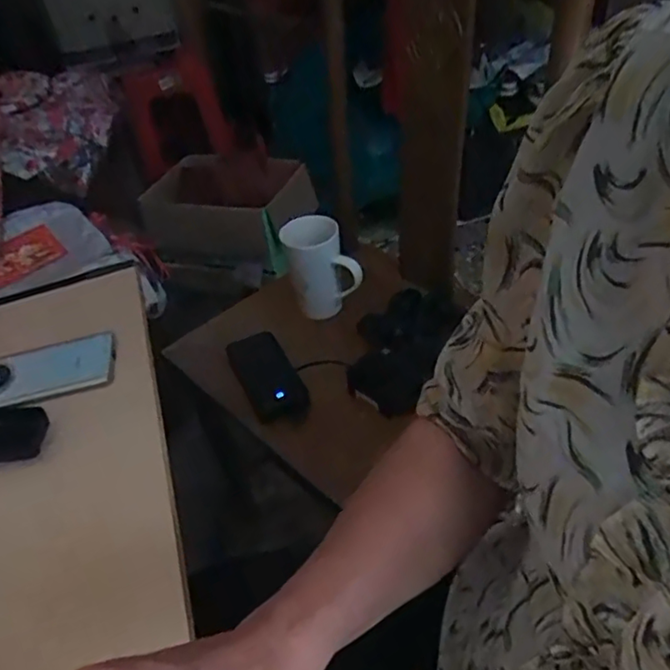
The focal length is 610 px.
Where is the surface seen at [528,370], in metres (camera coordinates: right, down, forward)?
(0.096, 0.018, 0.301)

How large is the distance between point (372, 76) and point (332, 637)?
1828 millimetres

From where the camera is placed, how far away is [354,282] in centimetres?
92.6

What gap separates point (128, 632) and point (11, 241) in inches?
36.61

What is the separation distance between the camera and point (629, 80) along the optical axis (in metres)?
0.261

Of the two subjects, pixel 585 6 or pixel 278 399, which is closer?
pixel 585 6

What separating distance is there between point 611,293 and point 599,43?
0.119 metres

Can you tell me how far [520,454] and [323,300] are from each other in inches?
26.09

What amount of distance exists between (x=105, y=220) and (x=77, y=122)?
304mm

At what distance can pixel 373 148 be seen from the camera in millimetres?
1752

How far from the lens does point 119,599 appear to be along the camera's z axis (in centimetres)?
48.6

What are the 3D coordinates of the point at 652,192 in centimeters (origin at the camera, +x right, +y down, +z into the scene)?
(13.3, -5.9, 25.5)

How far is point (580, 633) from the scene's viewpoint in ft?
0.894

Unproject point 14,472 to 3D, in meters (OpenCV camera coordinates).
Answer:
(-0.290, 0.124, 0.551)

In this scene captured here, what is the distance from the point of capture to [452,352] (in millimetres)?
408

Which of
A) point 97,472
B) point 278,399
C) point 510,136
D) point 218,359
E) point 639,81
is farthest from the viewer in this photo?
point 510,136

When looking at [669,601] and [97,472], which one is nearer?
[669,601]

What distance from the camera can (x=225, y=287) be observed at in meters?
1.765

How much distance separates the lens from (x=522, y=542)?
0.445 meters

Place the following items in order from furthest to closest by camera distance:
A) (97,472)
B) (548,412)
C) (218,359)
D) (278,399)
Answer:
1. (218,359)
2. (278,399)
3. (97,472)
4. (548,412)

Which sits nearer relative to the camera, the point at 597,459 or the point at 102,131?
the point at 597,459

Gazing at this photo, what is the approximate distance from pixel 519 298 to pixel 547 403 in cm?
7.3

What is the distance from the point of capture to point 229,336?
0.957 meters
